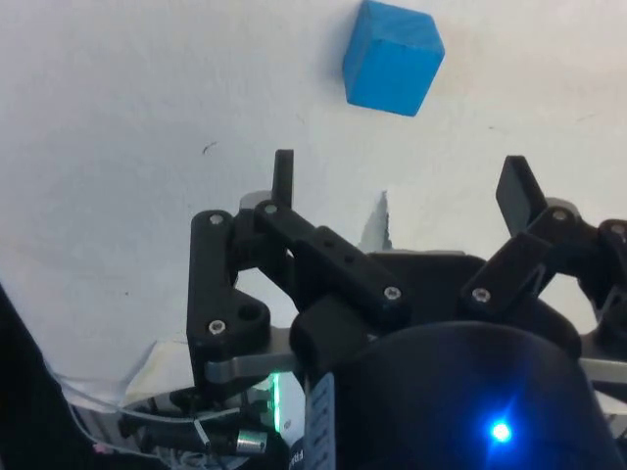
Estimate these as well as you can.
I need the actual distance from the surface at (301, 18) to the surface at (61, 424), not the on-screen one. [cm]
68.5 cm.

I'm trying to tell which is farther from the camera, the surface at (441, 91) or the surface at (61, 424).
The surface at (61, 424).

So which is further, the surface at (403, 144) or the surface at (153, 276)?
The surface at (153, 276).

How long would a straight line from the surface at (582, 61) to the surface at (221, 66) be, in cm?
26.1 cm.

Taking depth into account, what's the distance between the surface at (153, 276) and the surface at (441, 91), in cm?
33.4 cm.

